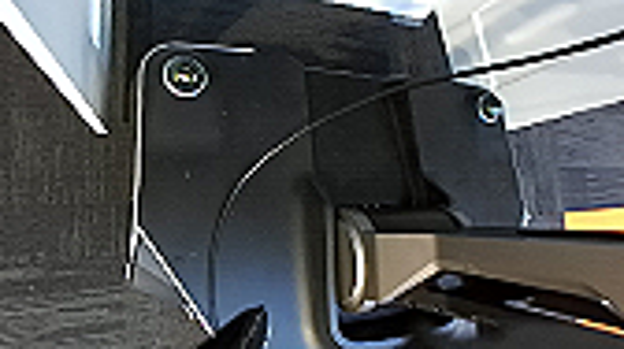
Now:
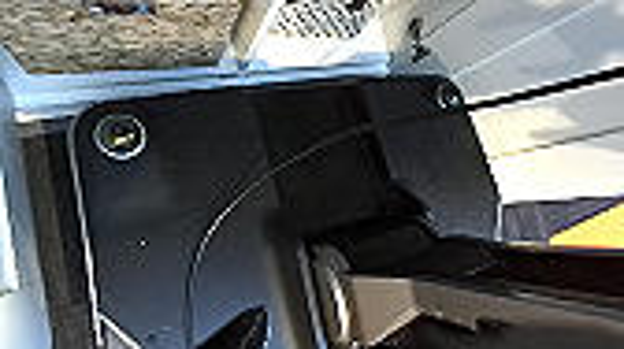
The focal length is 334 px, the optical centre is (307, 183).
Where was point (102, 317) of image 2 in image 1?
[140, 230]
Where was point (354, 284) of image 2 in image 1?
[377, 239]
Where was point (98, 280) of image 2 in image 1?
[142, 196]
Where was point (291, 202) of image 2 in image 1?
[323, 172]
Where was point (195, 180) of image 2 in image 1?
[241, 130]
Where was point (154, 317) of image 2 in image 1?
[184, 242]
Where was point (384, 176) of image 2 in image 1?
[414, 169]
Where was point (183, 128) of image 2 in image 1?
[240, 82]
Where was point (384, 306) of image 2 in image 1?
[404, 261]
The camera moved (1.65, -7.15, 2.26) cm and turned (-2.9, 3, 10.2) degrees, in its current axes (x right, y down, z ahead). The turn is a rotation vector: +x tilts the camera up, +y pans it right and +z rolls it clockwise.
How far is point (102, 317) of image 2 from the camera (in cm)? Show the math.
Same point in image 1: (140, 230)
Lens distortion: small
Without the rotation = (140, 230) rotated by (2.9, -3, -10.2) degrees = (129, 245)
Disparity in y = 245 - 317 = -72 px
Pixels from centre = 245 - 183 = 62 px
Depth = (focal length * move down - pixels from centre * move ahead) / disparity = (334 * (-7.15) - 62 * 2.26) / (-72) = (-2388.1 - 140.12) / (-72) = -2528.22 / (-72) = 35.1 cm
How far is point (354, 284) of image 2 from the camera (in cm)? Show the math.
Same point in image 1: (377, 239)
Lens distortion: small
Without the rotation = (377, 239) rotated by (2.9, -3, -10.2) degrees = (366, 210)
Disparity in y = 210 - 284 = -74 px
Pixels from centre = 210 - 183 = 27 px
Depth = (focal length * move down - pixels from centre * move ahead) / disparity = (334 * (-7.15) - 27 * 2.26) / (-74) = (-2388.1 - 61.02) / (-74) = -2449.12 / (-74) = 33.1 cm
